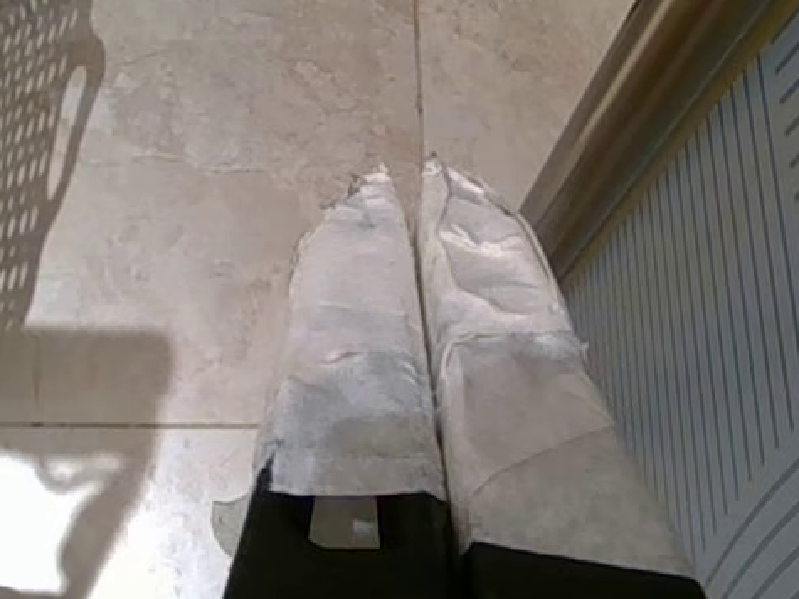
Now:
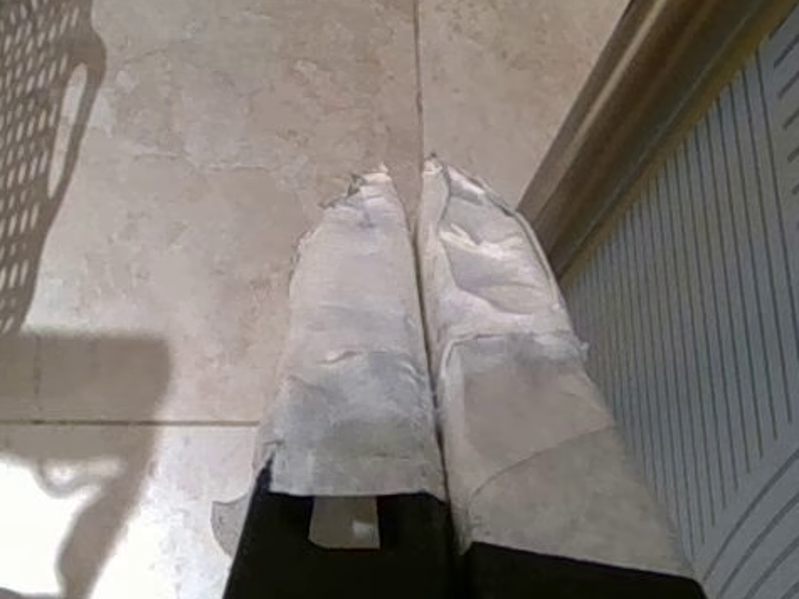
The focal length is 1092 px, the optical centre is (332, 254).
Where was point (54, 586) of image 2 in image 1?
[55, 582]
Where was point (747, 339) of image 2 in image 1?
[749, 345]
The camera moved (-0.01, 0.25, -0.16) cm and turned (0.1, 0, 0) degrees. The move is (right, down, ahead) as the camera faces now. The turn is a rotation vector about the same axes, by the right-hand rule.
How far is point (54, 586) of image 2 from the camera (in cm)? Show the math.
In image 1: (55, 582)
Lens distortion: small
Corrected for the turn = (55, 582) rotated by (-0.1, 0, 0) degrees = (55, 584)
Shift in y = 584 − 586 = -2 px, too small to triangulate
Depth by eye ≈ 68.2 cm
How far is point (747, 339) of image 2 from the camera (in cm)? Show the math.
In image 1: (749, 345)
Lens distortion: small
Corrected for the turn = (749, 345) rotated by (-0.1, 0, 0) degrees = (749, 347)
Shift in y = 347 − 339 = 8 px, too small to triangulate
Depth by eye ≈ 37.4 cm
